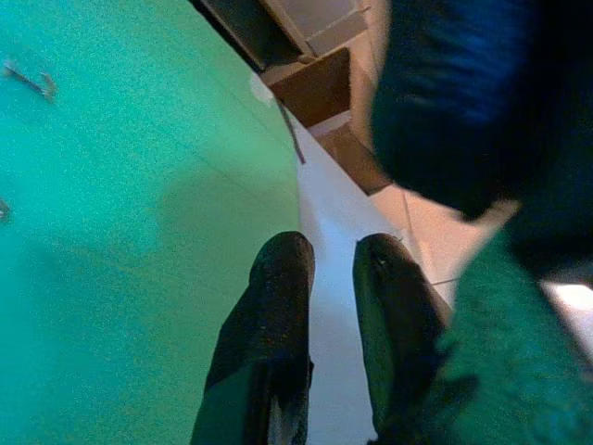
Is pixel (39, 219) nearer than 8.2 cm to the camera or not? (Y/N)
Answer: N
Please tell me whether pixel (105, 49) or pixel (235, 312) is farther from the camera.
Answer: pixel (105, 49)
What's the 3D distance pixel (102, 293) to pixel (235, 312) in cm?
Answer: 18.4
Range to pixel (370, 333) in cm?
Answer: 7.0
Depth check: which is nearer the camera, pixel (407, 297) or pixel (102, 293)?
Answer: pixel (407, 297)
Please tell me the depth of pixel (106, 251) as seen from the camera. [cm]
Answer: 22.8
